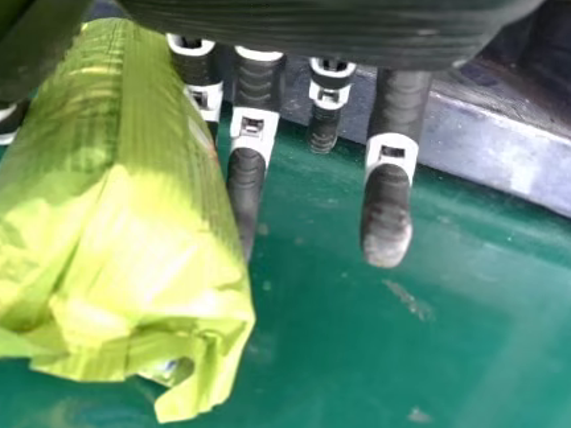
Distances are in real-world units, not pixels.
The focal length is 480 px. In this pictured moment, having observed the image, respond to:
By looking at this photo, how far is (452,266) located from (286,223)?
64 mm

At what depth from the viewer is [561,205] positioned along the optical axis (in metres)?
0.211

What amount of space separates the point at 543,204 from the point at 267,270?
0.146 meters

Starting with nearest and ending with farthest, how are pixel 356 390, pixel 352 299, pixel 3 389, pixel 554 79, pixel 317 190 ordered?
pixel 3 389
pixel 356 390
pixel 352 299
pixel 317 190
pixel 554 79

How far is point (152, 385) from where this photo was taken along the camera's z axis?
0.106m

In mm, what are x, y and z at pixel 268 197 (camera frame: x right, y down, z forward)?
(-6, -6, 190)

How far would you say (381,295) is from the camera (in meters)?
0.152

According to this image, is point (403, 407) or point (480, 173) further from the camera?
point (480, 173)

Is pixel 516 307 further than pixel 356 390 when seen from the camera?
Yes

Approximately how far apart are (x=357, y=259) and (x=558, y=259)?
0.097m

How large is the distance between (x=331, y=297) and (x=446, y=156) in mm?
110

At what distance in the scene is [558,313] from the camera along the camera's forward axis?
0.519 ft

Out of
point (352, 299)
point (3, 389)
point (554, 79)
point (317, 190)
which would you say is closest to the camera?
point (3, 389)

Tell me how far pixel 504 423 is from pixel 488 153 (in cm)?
13.6

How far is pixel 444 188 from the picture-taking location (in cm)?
22.8

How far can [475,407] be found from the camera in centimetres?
11.7

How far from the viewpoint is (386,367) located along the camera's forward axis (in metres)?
0.125

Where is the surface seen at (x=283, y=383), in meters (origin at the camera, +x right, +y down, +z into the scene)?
(-0.001, 0.041, 0.114)

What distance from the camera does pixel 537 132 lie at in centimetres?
20.3

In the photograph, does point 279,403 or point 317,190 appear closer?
point 279,403

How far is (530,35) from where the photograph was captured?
39.6 cm

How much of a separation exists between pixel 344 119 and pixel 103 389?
0.168m

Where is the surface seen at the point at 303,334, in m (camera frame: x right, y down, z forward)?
(0.005, 0.033, 0.131)
